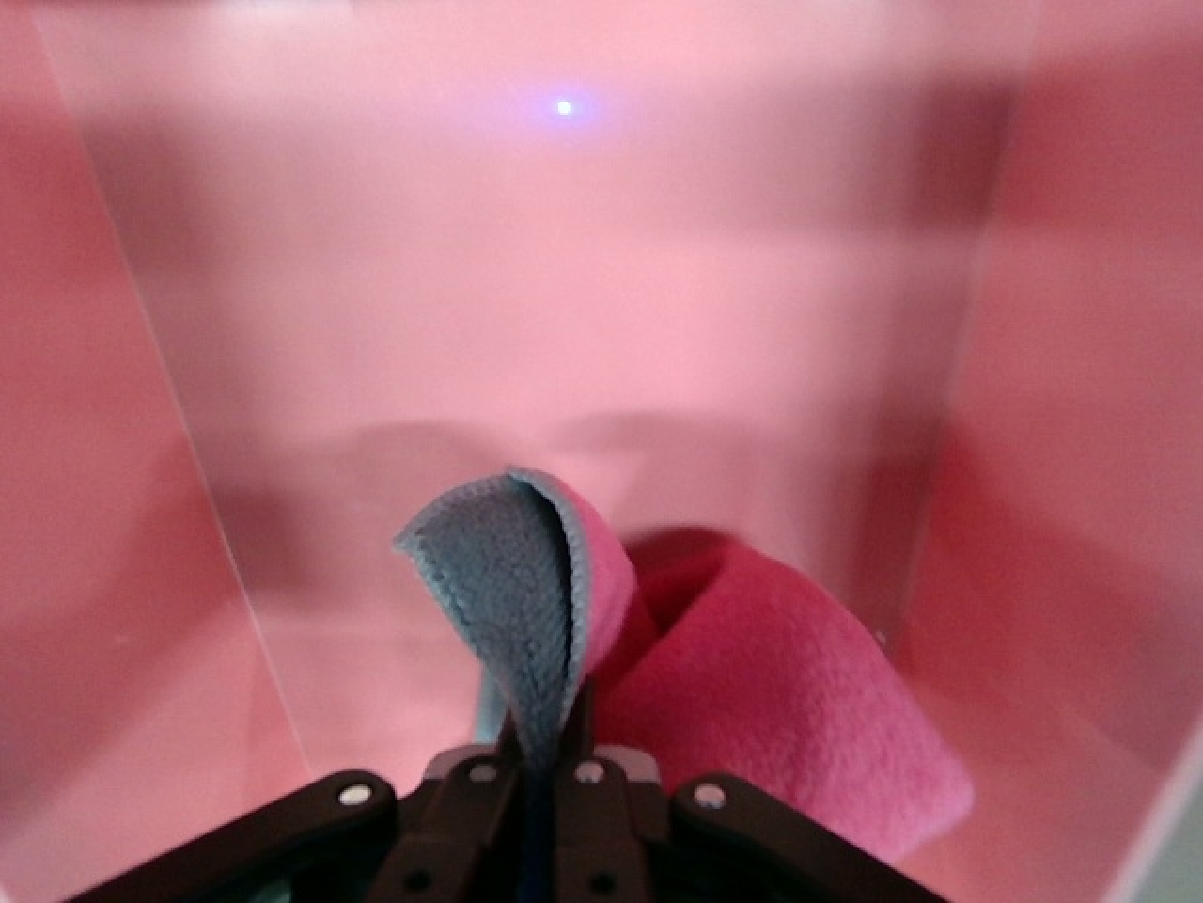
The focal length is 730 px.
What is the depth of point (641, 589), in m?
0.215
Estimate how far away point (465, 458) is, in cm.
21.2
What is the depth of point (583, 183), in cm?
17.5
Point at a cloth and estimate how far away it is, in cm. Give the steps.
Location: (728, 666)
Endpoints: (427, 586), (964, 767)
Size in pixels = √((964 - 427)² + (767 - 586)²) = 567 px
True size ≈ 11.9 cm
Distance = focal length × true size / size in pixels = 730 × 11.9 / 567 = 15.3 cm
